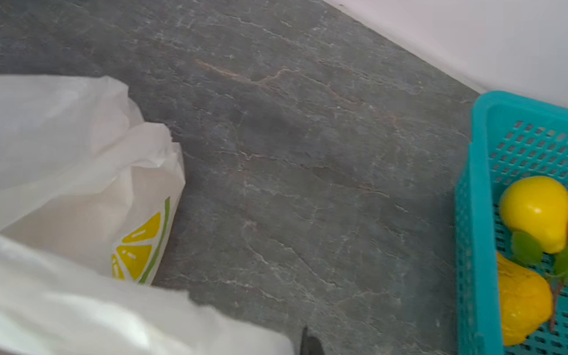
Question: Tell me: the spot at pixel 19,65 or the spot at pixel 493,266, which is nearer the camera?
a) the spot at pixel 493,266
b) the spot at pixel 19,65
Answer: a) the spot at pixel 493,266

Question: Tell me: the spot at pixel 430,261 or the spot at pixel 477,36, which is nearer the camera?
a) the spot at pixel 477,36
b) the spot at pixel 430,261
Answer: b) the spot at pixel 430,261

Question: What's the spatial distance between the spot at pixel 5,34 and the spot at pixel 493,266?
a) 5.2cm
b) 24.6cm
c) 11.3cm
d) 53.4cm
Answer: d) 53.4cm

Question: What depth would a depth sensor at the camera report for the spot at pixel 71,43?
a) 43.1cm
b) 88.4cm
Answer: a) 43.1cm

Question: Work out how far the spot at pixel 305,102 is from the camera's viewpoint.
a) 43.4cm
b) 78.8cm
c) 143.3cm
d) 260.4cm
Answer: a) 43.4cm

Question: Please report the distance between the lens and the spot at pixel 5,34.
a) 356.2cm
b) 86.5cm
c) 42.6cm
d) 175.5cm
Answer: c) 42.6cm

